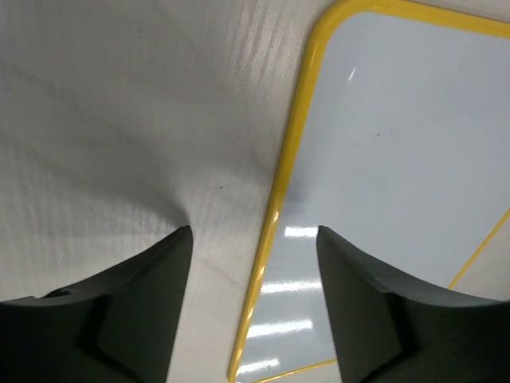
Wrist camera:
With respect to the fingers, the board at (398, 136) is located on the right.
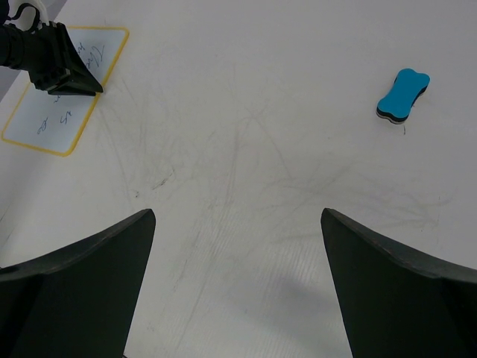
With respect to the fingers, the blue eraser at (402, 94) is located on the right.
